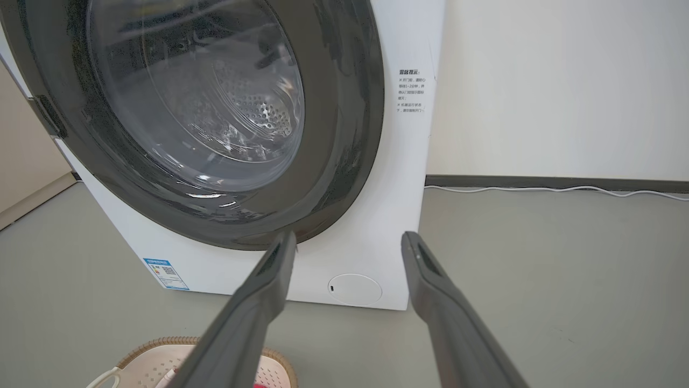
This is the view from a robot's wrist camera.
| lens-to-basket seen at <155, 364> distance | 417 millimetres. |
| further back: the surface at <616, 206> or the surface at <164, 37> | The surface at <616, 206>. |
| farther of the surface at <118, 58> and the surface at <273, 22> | The surface at <118, 58>. |
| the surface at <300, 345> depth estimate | 509 millimetres. |
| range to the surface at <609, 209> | 752 millimetres. |
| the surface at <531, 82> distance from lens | 664 millimetres. |
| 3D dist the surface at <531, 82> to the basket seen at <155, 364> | 1001 millimetres. |
